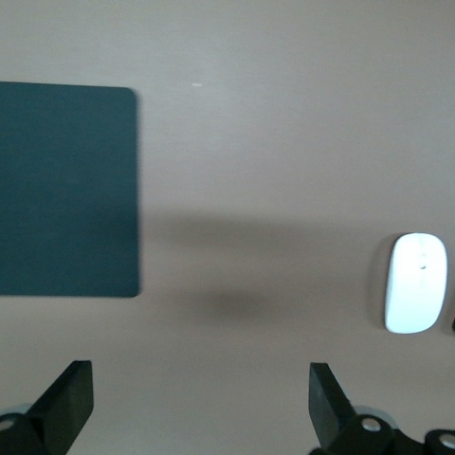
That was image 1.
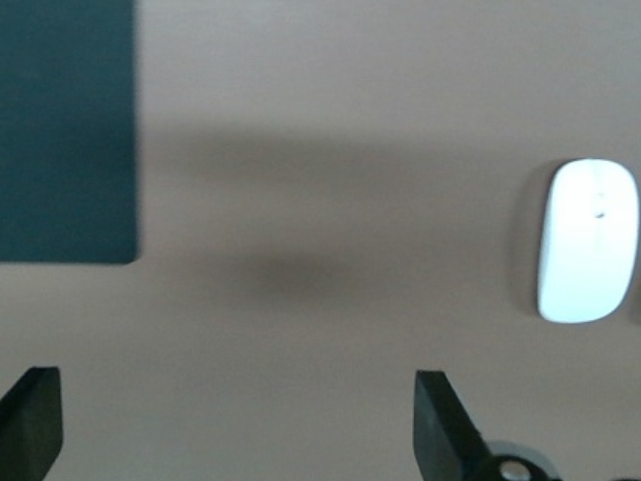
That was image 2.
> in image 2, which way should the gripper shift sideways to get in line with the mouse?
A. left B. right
B
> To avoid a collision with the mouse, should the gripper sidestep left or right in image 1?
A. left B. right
A
